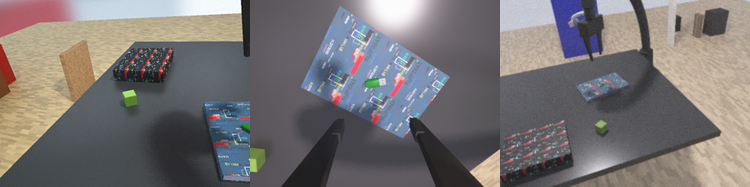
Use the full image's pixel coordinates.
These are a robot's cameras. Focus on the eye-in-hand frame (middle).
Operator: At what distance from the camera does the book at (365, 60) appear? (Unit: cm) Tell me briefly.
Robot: Relative to the camera, the book at (365, 60) sits at a depth of 29.2 cm.
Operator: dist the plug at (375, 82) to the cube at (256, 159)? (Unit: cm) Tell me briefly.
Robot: The plug at (375, 82) and the cube at (256, 159) sit about 28.5 cm from each other.
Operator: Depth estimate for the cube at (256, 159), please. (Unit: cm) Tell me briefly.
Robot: The cube at (256, 159) has a depth from the camera of 33.7 cm.
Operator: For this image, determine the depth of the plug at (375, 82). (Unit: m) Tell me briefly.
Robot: The plug at (375, 82) lies at roughly 0.296 m from the camera.
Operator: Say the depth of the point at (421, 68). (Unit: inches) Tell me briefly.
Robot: In camera coordinates, the point at (421, 68) has a depth of 11.9 in.
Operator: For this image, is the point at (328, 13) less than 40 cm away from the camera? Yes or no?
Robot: Yes
